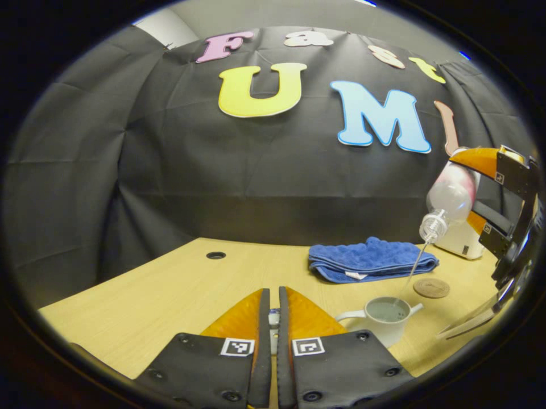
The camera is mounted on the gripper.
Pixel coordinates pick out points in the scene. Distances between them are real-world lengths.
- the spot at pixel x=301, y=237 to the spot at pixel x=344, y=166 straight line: 301 millimetres
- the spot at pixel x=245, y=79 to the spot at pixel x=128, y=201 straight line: 706 millimetres
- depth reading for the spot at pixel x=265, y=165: 562 millimetres
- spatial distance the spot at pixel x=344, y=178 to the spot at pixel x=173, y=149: 604 millimetres
